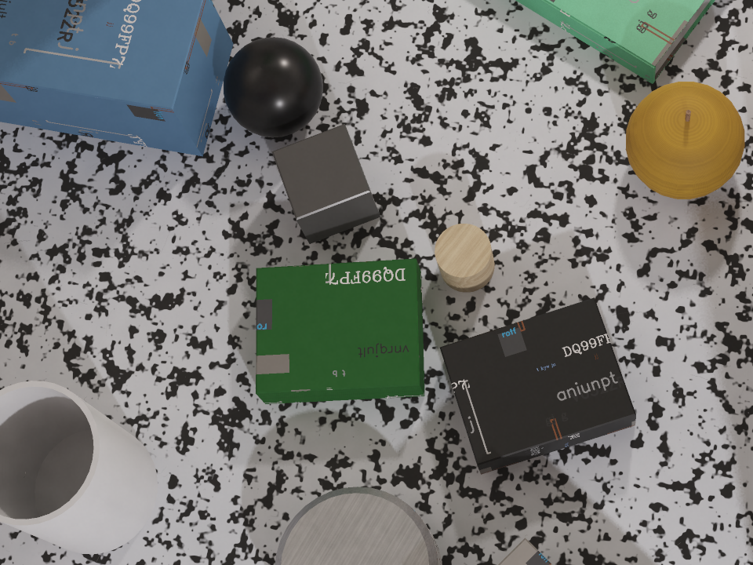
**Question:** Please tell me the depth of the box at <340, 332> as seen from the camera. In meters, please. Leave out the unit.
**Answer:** 0.864

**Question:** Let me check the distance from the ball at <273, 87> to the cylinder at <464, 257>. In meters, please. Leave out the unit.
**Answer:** 0.142

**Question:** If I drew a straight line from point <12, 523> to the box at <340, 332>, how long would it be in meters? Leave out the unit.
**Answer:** 0.202

